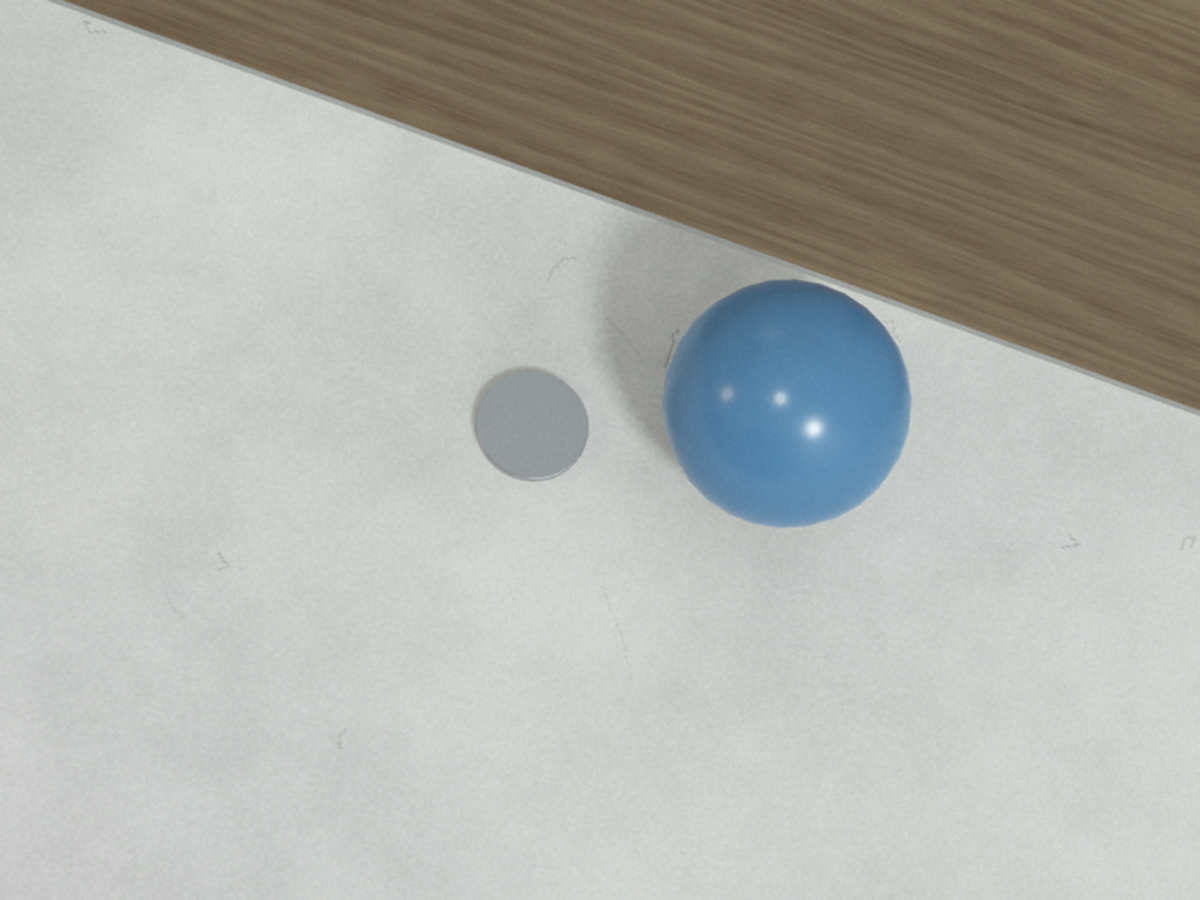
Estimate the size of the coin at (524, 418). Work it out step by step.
True span ≈ 2.0 cm
Opposite edges: (492, 386), (571, 465)
Apparent span = √((571 - 492)² + (465 - 386)²) = 112 px
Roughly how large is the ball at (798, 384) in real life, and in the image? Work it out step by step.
True span ≈ 4.2 cm
Opposite edges: (718, 506), (855, 300)
Apparent span = √((855 - 718)² + (506 - 300)²) = 247 px
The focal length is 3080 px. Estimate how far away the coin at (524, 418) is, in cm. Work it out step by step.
Depth = focal length · true span / apparent span = 3080 · 2.0 / 112 = 55.0 cm
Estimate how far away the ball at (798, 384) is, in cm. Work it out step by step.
Depth = focal length · true span / apparent span = 3080 · 4.2 / 247 = 52.4 cm
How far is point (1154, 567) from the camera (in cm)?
55.4
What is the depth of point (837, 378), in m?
0.511
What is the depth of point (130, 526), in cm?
53.1
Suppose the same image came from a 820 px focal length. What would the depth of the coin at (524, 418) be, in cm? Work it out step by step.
Depth = focal length · true span / apparent span = 820 · 2.0 / 112 = 14.6 cm
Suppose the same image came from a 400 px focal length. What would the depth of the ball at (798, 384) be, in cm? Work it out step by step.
Depth = focal length · true span / apparent span = 400 · 4.2 / 247 = 6.8 cm
